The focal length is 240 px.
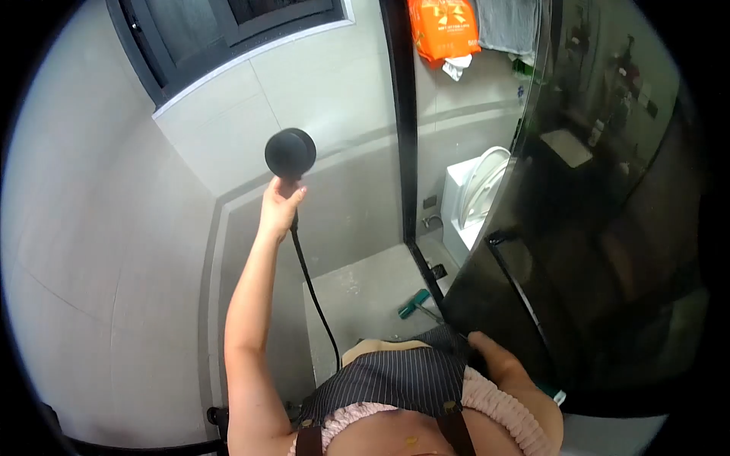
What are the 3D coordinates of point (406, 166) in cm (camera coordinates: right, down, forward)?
(21.5, -31.5, 104.6)

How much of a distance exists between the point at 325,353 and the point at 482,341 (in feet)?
3.561

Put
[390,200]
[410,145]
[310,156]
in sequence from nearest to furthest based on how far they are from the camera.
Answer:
[310,156] < [410,145] < [390,200]

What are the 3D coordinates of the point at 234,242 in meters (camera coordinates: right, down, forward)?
(-0.520, 0.034, 0.874)

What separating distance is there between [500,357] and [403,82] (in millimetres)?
878

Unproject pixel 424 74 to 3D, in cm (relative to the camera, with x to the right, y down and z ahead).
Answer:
(23.2, -58.0, 68.3)

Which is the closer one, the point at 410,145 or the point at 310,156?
the point at 310,156

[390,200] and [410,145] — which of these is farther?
[390,200]

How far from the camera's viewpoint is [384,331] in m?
1.440

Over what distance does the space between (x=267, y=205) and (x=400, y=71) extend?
638 millimetres

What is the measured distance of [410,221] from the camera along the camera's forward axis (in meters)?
1.419

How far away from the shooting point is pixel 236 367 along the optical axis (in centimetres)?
28.5

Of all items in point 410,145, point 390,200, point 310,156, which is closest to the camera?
point 310,156

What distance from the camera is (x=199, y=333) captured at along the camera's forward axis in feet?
1.804

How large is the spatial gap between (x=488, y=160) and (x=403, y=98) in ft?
1.571

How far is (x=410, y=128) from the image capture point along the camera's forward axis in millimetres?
846

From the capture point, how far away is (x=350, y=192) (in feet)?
3.609

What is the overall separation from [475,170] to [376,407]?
39.69 inches

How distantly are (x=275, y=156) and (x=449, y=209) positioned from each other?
3.642 feet

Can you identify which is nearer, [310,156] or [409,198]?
[310,156]

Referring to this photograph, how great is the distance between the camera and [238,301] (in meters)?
0.350

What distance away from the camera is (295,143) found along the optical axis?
351mm

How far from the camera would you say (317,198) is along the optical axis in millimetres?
1067
